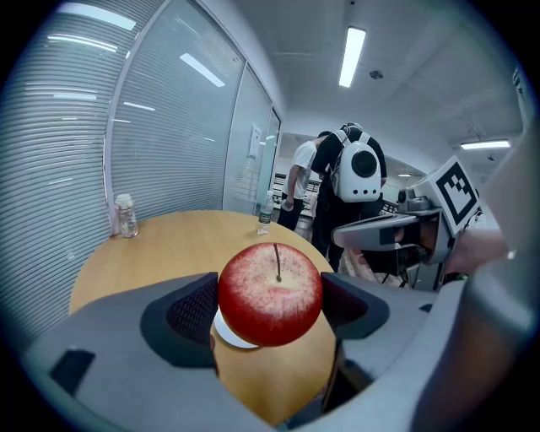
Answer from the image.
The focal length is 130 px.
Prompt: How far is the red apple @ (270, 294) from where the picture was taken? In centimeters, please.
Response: 5.6 centimeters

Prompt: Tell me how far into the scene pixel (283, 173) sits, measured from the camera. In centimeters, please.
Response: 364.4 centimeters

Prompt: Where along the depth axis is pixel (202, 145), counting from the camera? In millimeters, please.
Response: 940 millimeters

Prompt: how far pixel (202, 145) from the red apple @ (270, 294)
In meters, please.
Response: 1.232 meters

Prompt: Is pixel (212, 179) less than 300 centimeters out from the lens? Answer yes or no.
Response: Yes

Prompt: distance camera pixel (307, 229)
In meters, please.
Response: 2.824 meters

